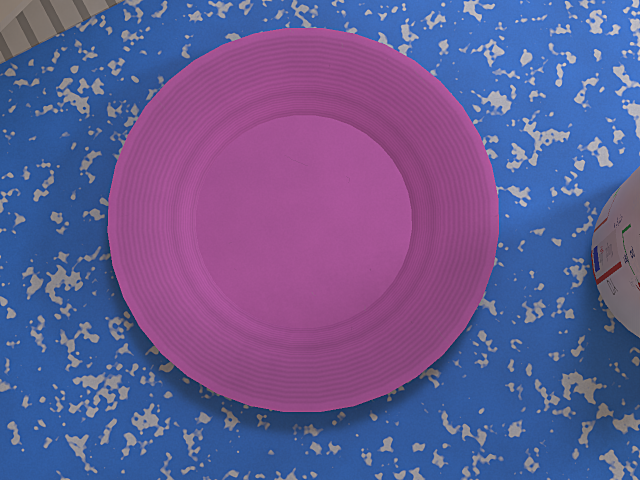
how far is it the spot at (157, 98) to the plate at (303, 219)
0.079 m.

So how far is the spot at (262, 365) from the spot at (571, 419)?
0.128 m.

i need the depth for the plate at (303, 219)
0.583 m.

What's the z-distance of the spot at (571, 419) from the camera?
0.572 m.

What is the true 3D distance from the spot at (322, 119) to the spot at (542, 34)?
0.102 m.

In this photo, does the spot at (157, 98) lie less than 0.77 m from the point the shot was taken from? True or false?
True.

